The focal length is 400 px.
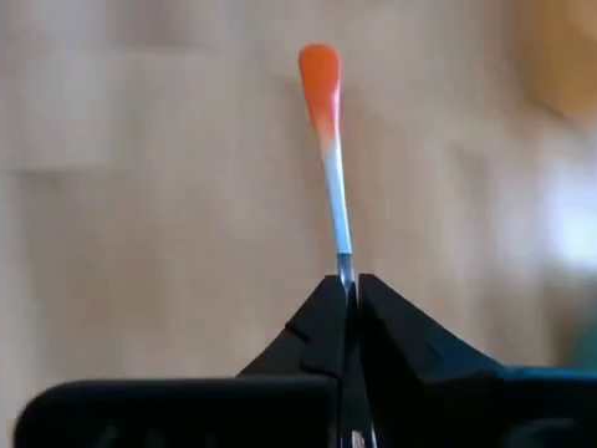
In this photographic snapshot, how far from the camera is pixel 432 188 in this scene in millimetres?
218

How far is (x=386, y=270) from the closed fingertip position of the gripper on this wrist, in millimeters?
106

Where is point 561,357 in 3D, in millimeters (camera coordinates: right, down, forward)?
(161, 82, 238)

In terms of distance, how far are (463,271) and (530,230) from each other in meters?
0.053

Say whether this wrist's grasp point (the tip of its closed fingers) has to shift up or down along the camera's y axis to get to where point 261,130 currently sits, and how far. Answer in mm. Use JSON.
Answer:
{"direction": "up", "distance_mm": 64}

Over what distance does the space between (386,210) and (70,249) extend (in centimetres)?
14.9

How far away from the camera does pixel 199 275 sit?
7.29 inches

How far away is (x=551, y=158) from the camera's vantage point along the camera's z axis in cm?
24.0

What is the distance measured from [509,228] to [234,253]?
0.522ft

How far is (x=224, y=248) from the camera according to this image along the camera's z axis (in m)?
0.189

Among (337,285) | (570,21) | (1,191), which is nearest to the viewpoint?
(337,285)

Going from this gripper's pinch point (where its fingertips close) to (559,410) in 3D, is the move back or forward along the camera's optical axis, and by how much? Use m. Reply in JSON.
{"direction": "back", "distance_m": 0.075}

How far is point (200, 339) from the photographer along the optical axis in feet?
0.605

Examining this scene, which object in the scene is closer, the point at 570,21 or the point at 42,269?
the point at 42,269

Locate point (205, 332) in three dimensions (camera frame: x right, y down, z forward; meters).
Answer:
(-0.042, 0.050, 0.185)

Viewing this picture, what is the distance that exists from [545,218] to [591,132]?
0.222 feet

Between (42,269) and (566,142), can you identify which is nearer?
(42,269)

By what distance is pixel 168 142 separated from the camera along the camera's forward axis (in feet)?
0.602

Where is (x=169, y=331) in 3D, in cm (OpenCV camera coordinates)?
(-5.7, 4.8, 18.1)

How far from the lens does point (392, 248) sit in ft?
0.691

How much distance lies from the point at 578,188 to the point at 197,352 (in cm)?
24.5

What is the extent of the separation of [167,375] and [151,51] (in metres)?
0.145

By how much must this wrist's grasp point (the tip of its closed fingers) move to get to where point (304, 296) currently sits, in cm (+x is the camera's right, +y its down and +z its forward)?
(-1.1, 1.7, 8.9)

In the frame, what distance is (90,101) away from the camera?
17.5cm

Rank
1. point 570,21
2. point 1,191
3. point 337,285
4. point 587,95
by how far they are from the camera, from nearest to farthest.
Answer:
1. point 337,285
2. point 1,191
3. point 570,21
4. point 587,95

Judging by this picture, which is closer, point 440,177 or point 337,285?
point 337,285

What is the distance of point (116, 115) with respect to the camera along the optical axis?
0.584 ft
